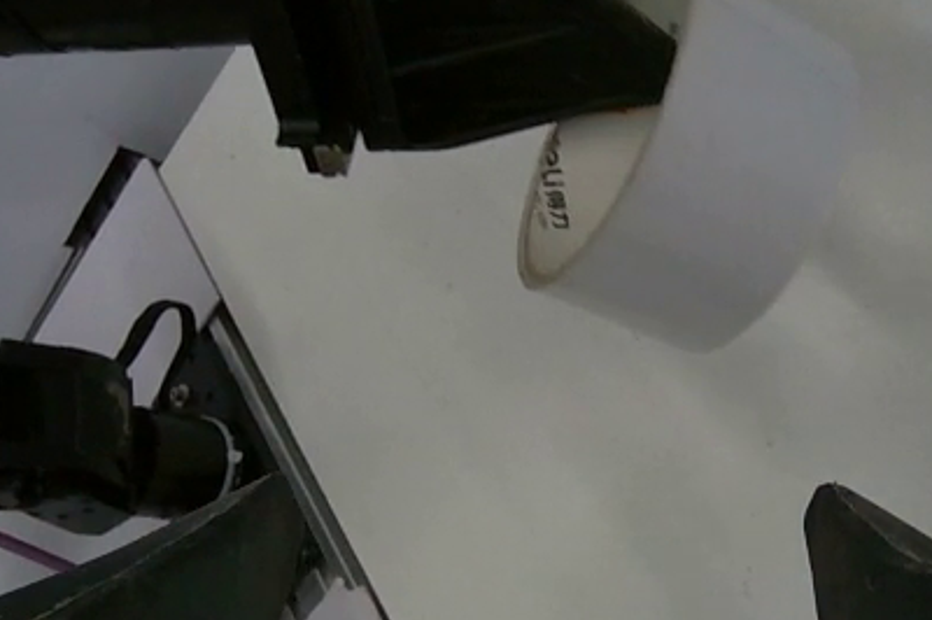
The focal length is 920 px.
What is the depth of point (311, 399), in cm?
52.7
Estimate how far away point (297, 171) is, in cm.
58.5
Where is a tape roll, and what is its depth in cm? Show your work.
Pixel: (674, 213)
Edge pixels: (612, 318), (778, 11)
Span in the image = sqrt((778 - 612)**2 + (318 - 11)**2) = 349 px
Actual span ~ 7.8 cm
Depth = focal length * actual span / span in the image = 920 * 7.8 / 349 = 20.6 cm
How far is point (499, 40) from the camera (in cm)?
22.7
